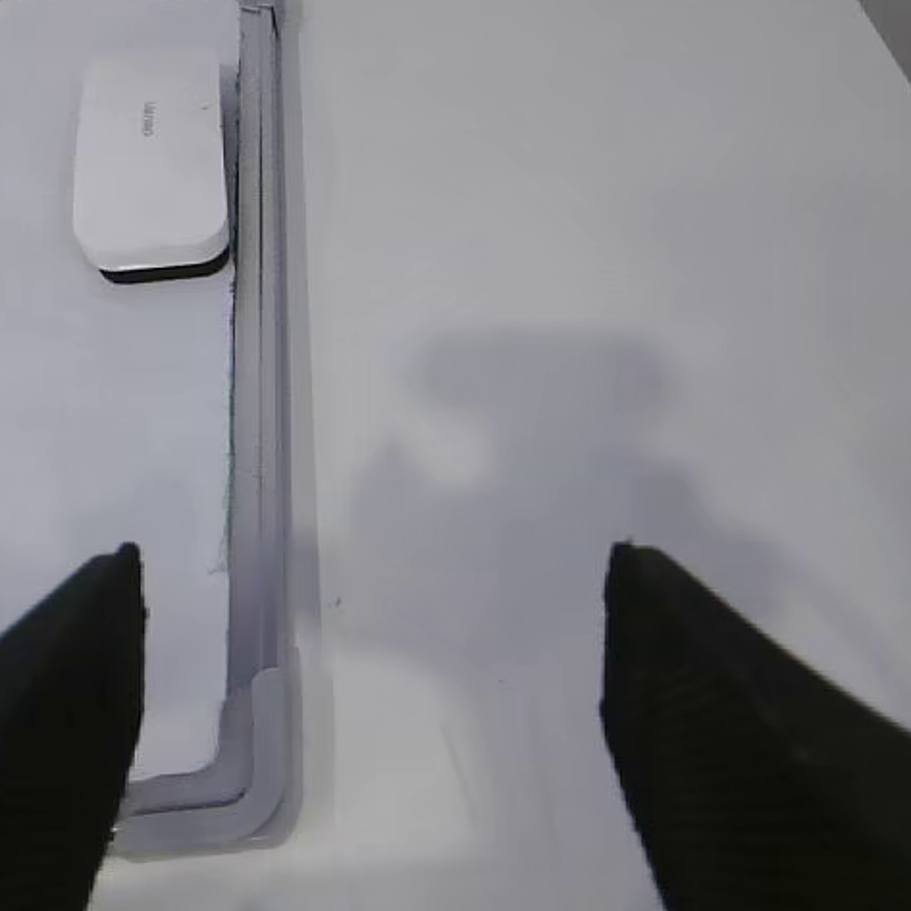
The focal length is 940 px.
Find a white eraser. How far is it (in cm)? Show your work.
Position in the image: (151, 208)
Endpoints: (76, 164), (224, 164)
Apparent size = 224 - 76 = 148 px
Real size ≈ 6.2 cm
Depth = focal length × real size / apparent size = 940 × 6.2 / 148 = 39.4 cm
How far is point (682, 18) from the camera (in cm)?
51.5
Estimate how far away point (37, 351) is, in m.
0.377
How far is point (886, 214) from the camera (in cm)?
42.7
